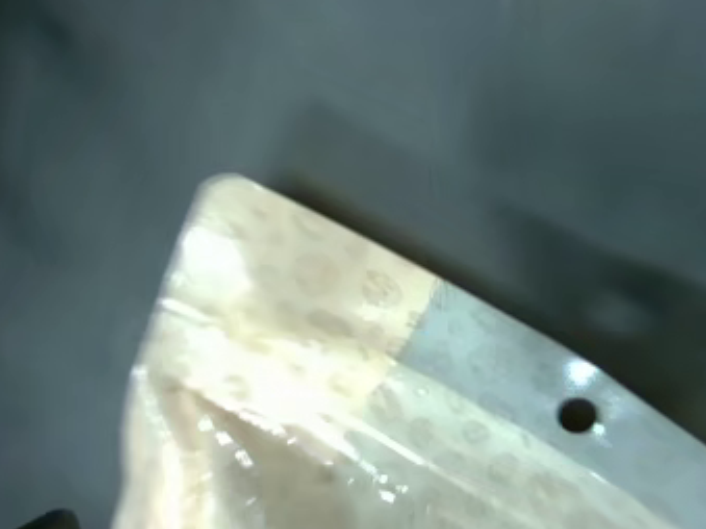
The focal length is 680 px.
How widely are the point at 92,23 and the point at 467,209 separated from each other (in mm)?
80

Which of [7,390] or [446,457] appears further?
[7,390]

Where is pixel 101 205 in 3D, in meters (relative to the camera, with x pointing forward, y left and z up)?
(0.147, 0.051, 0.012)

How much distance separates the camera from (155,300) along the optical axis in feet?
0.492

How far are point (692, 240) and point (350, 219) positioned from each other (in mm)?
69

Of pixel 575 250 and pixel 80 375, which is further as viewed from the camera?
pixel 80 375

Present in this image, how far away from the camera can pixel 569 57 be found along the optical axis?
12.6 cm

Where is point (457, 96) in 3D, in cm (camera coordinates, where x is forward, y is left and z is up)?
(13.1, -2.0, 3.2)

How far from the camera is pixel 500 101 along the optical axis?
0.427ft

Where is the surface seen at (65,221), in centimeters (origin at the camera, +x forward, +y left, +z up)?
(14.8, 5.9, 0.9)

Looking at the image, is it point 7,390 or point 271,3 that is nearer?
point 271,3

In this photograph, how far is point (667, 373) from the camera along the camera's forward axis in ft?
0.447

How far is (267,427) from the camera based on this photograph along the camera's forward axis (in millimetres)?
141

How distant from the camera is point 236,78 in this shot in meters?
0.137

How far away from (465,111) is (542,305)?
42 mm

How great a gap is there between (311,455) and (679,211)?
9.0 cm

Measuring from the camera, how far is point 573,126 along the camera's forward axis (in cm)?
12.9

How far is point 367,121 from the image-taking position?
0.444 ft

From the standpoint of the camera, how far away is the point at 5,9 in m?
0.137

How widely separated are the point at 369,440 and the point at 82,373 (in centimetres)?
6.7

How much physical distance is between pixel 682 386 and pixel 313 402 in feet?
0.258
